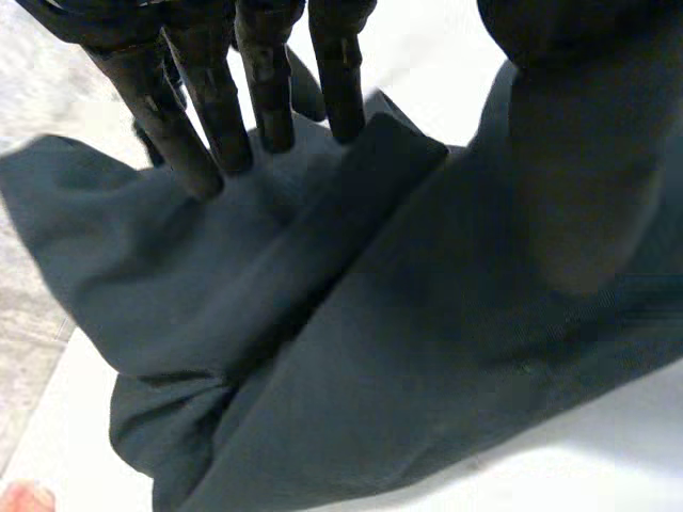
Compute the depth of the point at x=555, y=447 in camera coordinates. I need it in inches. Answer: 7.6 inches
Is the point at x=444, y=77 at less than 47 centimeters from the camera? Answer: yes
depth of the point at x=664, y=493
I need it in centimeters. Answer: 16.7 centimeters
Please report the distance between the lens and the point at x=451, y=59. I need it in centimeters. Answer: 35.6 centimeters
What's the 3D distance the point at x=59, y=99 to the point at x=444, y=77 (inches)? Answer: 24.7 inches
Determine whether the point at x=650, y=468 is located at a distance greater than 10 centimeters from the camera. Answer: yes
